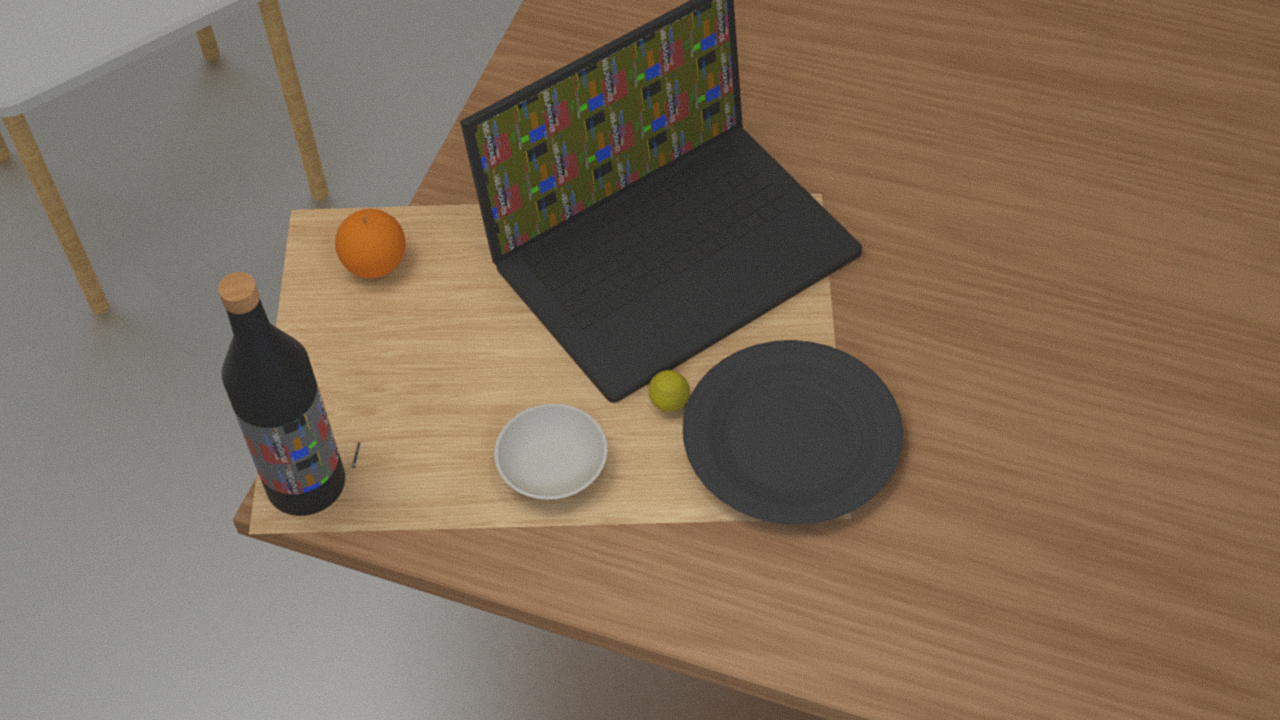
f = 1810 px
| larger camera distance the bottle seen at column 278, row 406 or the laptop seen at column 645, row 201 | The laptop. |
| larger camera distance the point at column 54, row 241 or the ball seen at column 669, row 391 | The point at column 54, row 241. |
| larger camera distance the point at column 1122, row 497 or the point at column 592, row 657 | The point at column 592, row 657. |
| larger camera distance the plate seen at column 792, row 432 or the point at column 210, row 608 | The point at column 210, row 608. |
